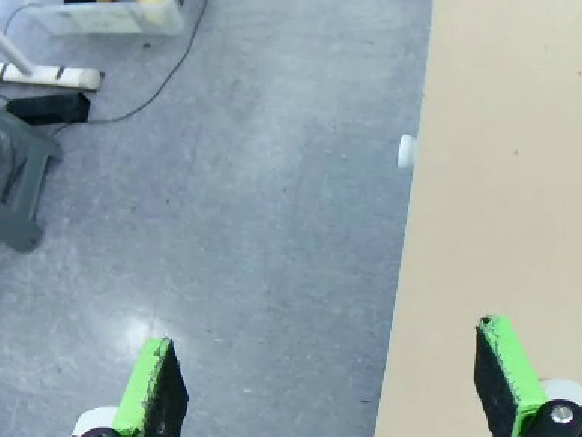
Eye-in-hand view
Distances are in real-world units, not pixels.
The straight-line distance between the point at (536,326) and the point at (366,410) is 0.94 metres.
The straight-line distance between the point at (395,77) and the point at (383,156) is 0.24 metres.
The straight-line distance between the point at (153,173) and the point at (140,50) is 0.43 metres.
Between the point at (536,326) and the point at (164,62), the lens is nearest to the point at (536,326).
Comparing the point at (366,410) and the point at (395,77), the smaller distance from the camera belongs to the point at (366,410).
